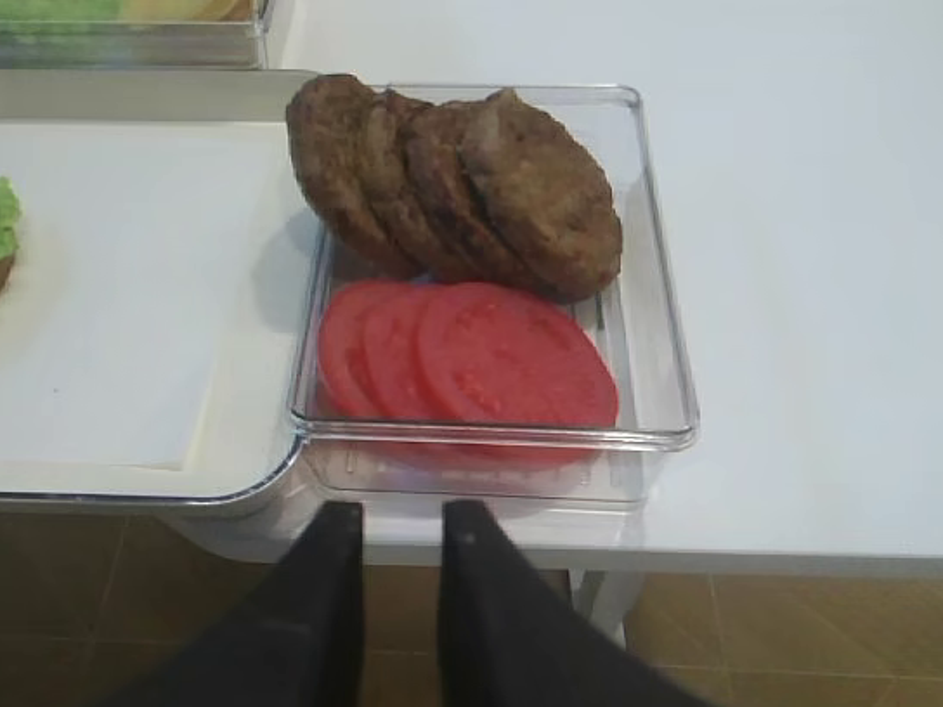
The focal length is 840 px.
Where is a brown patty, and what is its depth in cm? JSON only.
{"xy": [325, 116], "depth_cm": 33.2}
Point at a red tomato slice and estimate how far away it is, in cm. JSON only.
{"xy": [344, 373], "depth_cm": 30.2}
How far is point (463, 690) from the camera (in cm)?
9.2
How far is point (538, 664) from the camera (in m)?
0.075
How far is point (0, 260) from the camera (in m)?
0.364
